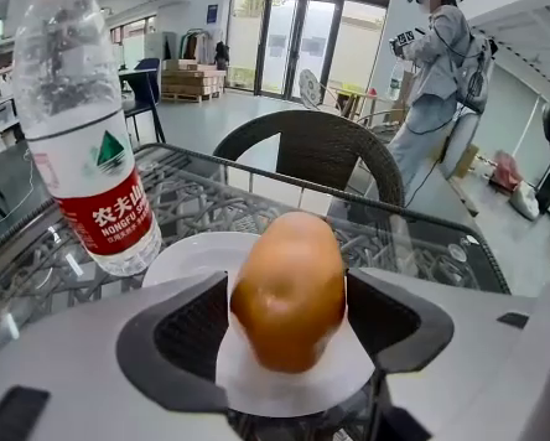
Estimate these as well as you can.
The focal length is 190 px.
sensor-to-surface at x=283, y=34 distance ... 8.5 feet
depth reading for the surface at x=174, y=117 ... 7.1 feet
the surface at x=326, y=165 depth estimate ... 1.9 feet
